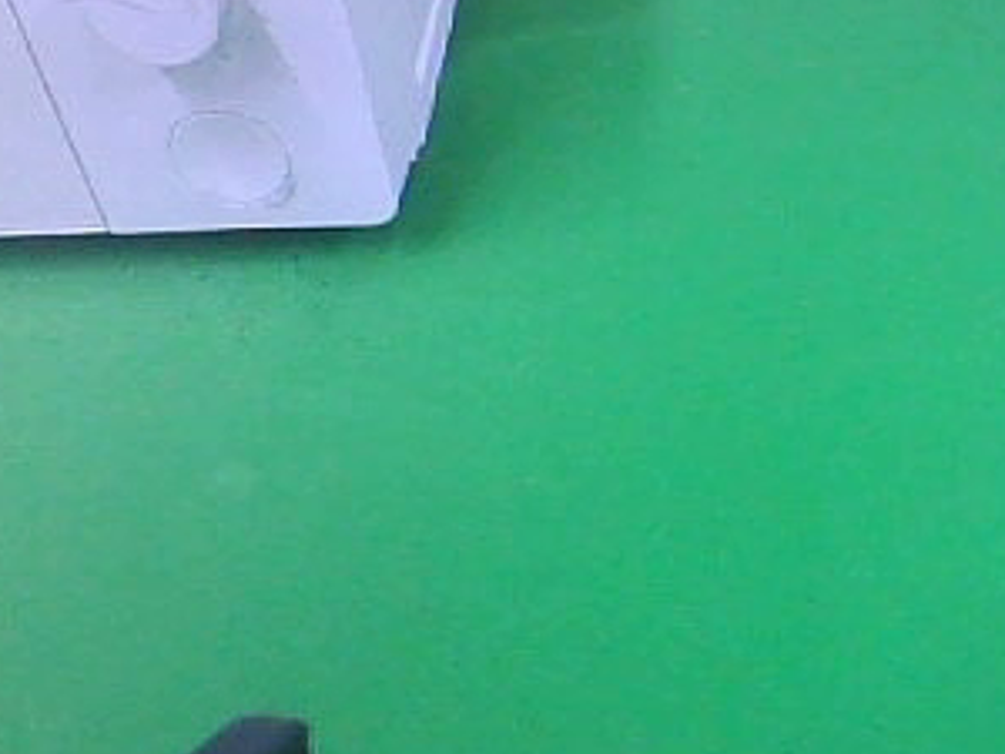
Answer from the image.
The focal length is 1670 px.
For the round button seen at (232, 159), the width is three centimetres.
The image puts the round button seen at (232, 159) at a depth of fifty centimetres.
